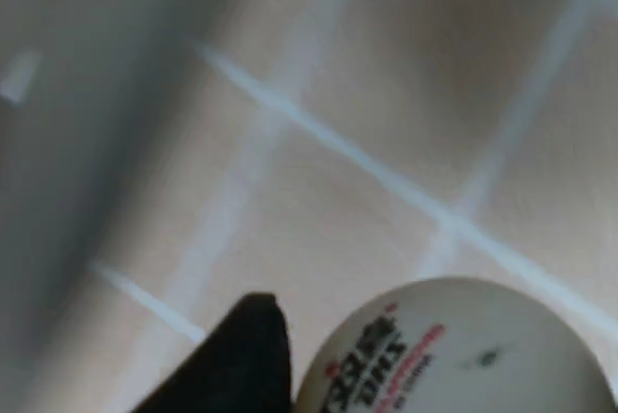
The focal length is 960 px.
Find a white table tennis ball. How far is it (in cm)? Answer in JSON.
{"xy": [455, 403], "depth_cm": 9.7}
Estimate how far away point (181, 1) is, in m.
0.180
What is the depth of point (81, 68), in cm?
18.7
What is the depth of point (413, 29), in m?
0.171
